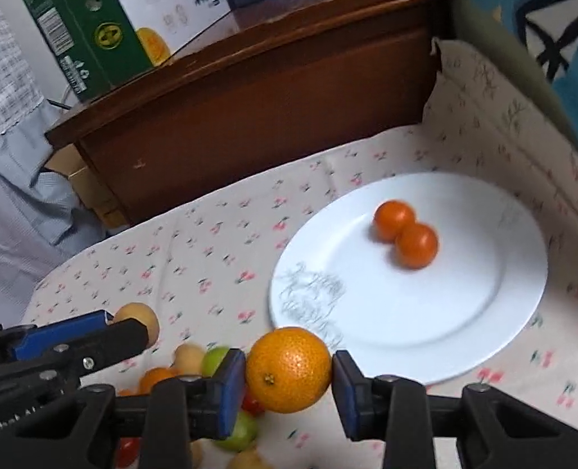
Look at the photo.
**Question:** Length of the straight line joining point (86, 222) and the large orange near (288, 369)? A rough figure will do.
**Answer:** 708 mm

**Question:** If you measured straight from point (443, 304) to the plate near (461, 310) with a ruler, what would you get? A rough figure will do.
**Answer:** 14 mm

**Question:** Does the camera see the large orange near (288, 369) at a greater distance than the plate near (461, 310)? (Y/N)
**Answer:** N

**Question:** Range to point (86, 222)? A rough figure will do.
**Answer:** 725 mm

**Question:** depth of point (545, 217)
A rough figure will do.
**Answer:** 269 mm

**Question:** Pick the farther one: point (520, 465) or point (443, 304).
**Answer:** point (443, 304)

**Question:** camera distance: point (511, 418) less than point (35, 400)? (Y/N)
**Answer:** Y

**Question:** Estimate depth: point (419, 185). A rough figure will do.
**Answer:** 354 mm

